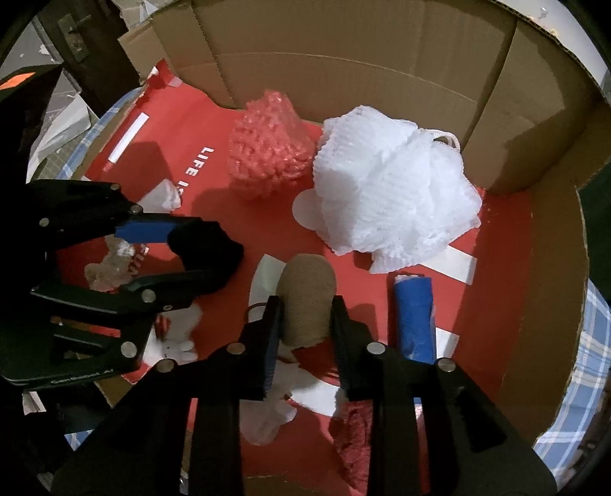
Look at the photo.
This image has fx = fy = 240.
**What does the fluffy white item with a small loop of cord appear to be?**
It appears to be a mesh bath pouf.

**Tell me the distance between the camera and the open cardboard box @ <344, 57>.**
About 116 mm.

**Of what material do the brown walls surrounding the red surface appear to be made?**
They appear to be made of corrugated cardboard.

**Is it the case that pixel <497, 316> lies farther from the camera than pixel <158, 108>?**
No.

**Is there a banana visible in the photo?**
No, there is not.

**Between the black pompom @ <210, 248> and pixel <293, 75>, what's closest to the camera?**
The black pompom @ <210, 248>.

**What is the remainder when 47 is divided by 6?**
The remainder is 5.

